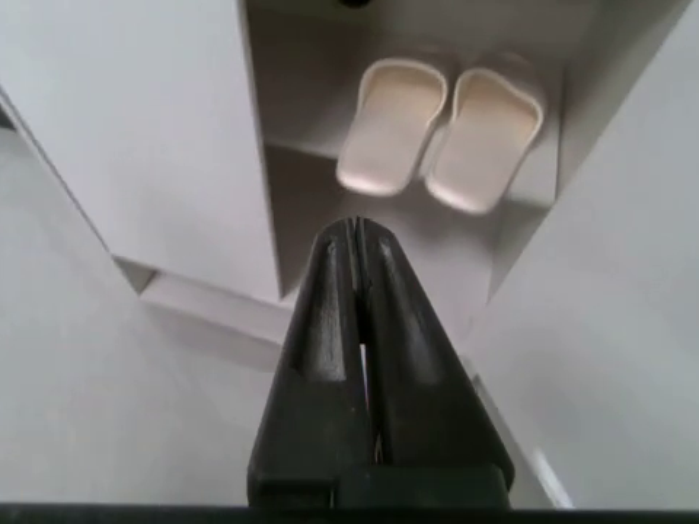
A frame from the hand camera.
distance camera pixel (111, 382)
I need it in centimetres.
~75.5 centimeters
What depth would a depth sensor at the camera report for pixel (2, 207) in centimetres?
~95.9 centimeters
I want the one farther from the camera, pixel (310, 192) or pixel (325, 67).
pixel (310, 192)
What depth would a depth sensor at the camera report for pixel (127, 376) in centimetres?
~76.1 centimeters
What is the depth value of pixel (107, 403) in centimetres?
~73.7 centimeters
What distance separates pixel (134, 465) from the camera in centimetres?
~69.5 centimeters
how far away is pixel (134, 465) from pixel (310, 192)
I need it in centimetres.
~49.9 centimeters
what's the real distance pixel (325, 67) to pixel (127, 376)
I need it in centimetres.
~57.4 centimeters
